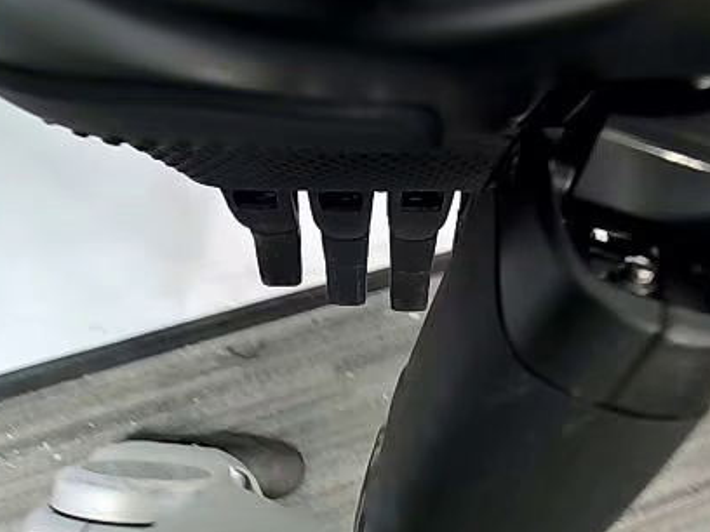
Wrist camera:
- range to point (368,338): 559 mm.
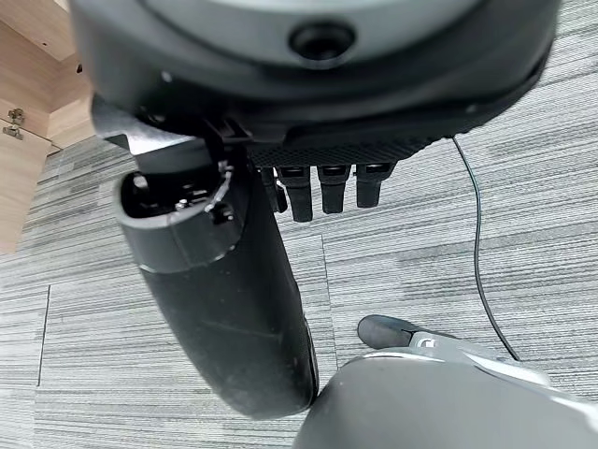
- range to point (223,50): 42 mm.
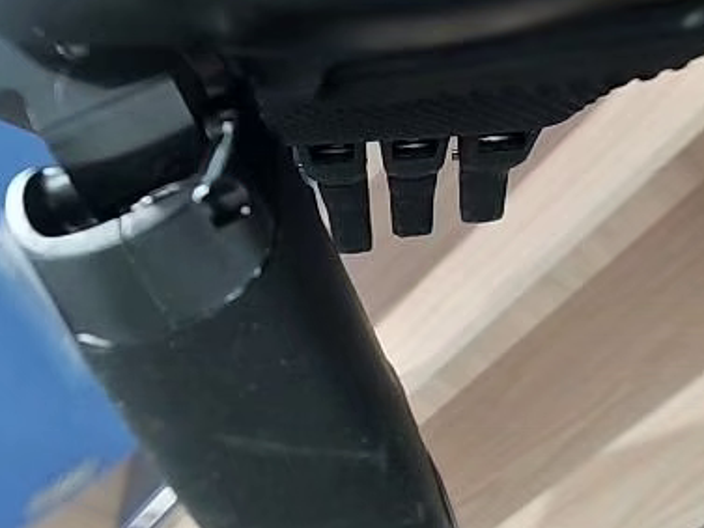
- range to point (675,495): 494 mm.
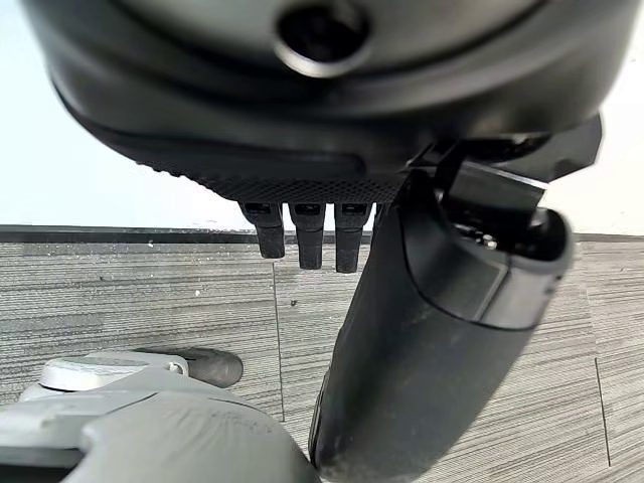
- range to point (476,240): 64 mm.
